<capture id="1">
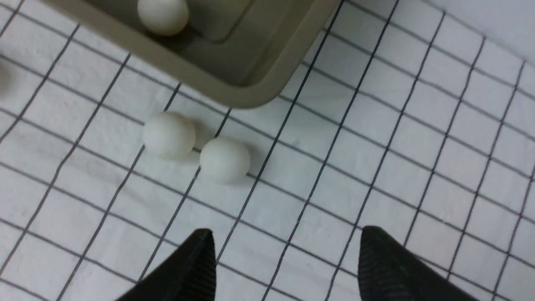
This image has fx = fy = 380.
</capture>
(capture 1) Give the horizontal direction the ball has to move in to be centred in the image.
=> Right.
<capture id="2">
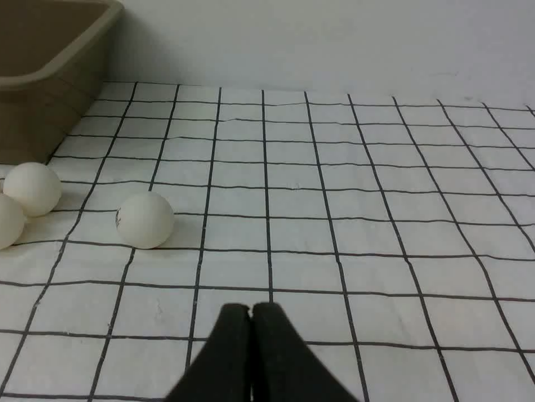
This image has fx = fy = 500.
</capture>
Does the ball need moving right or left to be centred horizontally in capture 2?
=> Right.
